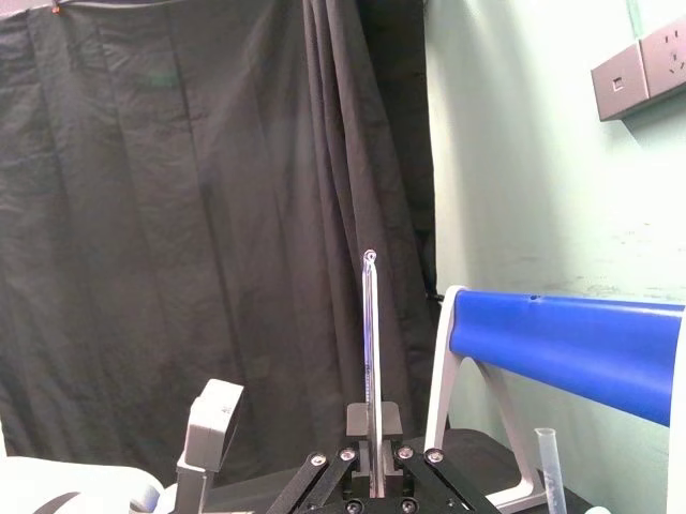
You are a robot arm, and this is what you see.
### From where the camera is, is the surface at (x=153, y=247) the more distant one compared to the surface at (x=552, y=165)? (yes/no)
Yes

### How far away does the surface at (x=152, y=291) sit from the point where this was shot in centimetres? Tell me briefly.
It's about 114.4 centimeters away.

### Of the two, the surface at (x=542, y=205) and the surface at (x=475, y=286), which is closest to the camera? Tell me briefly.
It looks like the surface at (x=542, y=205) is nearer.

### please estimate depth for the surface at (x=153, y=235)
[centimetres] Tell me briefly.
Looks like 114.5 centimeters.

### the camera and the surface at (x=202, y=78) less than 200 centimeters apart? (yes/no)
Yes

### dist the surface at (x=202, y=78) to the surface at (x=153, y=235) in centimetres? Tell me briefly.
Estimated: 44.9 centimeters.

